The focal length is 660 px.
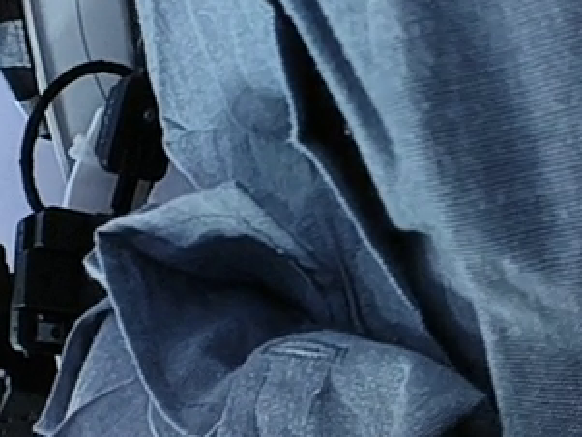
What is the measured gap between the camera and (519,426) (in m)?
0.08

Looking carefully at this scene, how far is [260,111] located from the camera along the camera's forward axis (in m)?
0.15

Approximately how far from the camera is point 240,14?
5.39 inches

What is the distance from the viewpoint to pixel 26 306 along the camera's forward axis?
29.4 centimetres

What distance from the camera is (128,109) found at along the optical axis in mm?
324

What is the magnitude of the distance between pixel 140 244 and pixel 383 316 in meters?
0.07

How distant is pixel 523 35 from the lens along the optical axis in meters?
0.06

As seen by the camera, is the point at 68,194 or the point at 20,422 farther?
the point at 20,422

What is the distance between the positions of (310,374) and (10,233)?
2.359ft

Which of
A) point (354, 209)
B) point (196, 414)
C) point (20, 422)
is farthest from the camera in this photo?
point (20, 422)

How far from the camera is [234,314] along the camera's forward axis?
15.5 cm

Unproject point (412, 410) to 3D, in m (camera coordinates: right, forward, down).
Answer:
(0.018, 0.097, 0.029)

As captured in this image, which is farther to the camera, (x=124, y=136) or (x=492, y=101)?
(x=124, y=136)

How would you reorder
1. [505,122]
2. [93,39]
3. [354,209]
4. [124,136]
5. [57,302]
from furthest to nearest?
[93,39]
[124,136]
[57,302]
[354,209]
[505,122]

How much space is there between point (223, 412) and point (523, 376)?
75 mm

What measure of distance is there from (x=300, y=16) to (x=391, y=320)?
56 mm

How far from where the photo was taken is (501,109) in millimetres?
67

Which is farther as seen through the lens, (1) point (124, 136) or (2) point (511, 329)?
(1) point (124, 136)

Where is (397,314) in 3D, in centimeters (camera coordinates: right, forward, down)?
(1.9, 11.6, 1.7)

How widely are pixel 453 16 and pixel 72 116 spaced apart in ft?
1.51

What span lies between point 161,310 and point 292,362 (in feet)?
0.14

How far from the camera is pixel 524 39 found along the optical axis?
6.2 centimetres

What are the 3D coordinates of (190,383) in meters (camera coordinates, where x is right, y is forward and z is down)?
(-0.023, 0.144, 0.037)
